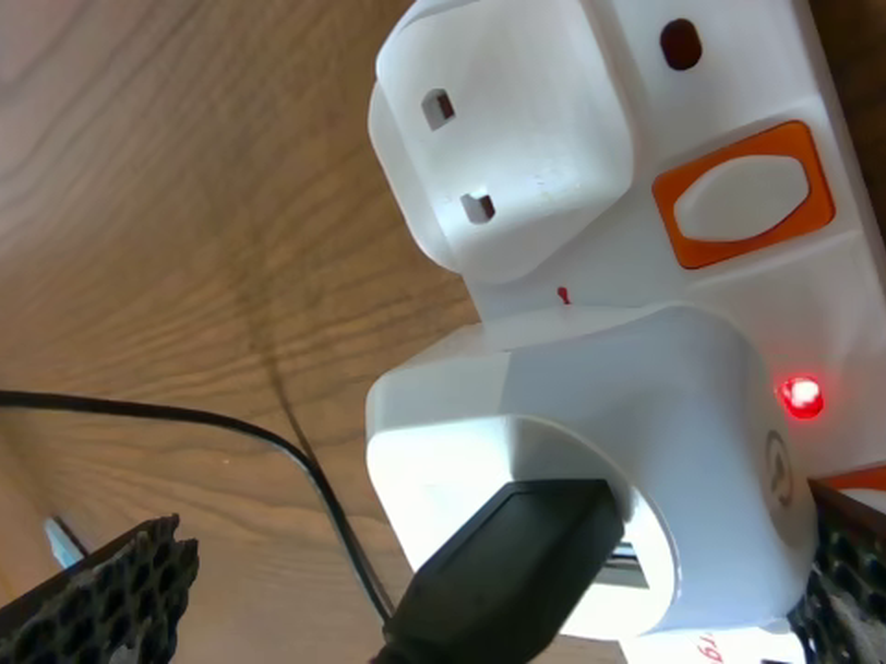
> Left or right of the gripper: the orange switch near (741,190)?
Right
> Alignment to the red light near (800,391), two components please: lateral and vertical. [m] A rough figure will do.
0.05 m to the right / 0.03 m up
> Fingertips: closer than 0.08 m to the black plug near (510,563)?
Yep
